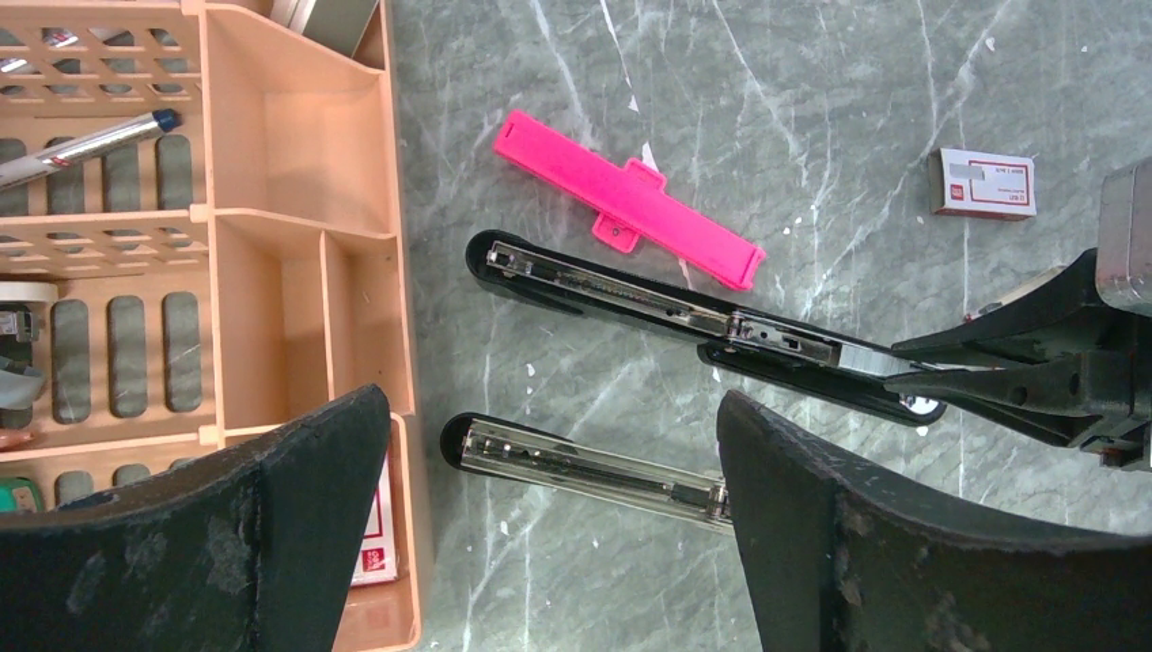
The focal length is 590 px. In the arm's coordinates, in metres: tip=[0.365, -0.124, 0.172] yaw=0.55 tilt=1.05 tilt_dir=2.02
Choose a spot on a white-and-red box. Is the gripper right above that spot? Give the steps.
White-and-red box: pixel (981, 184)
Where the gripper would land: (507, 409)
Error right in the picture ≈ 0.291 m
Error up in the picture ≈ 0.143 m
Picture right, in the arm's axes = (cos(yaw), sin(yaw)) = (cos(0.55), sin(0.55)) = (0.853, 0.523)
Picture up, in the arm's axes = (-sin(yaw), cos(yaw)) = (-0.523, 0.853)
Move = error right × picture right + error up × picture up = 0.291 × (0.853, 0.523) + 0.143 × (-0.523, 0.853) = (0.173, 0.274) m
Target = tip + move = (0.365, -0.124) + (0.173, 0.274) = (0.538, 0.150) m
Length of the move = √(0.173² + 0.274²) = 0.324 m
Lined up (within 0.02 m)? 0.324 ≥ 0.02, so no
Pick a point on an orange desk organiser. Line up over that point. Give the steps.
Orange desk organiser: pixel (281, 247)
Where the gripper would land: (507, 409)
Error right in the picture ≈ -0.105 m
Error up in the picture ≈ 0.069 m
Picture right, in the arm's axes = (cos(yaw), sin(yaw)) = (cos(0.55), sin(0.55)) = (0.853, 0.523)
Picture up, in the arm's axes = (-sin(yaw), cos(yaw)) = (-0.523, 0.853)
Move = error right × picture right + error up × picture up = -0.105 × (0.853, 0.523) + 0.069 × (-0.523, 0.853) = (-0.126, 0.004) m
Target = tip + move = (0.365, -0.124) + (-0.126, 0.004) = (0.239, -0.120) m
Length of the move = √((-0.126)² + 0.004²) = 0.126 m
Already lined up (within 0.02 m)? 0.126 ≥ 0.02, so no
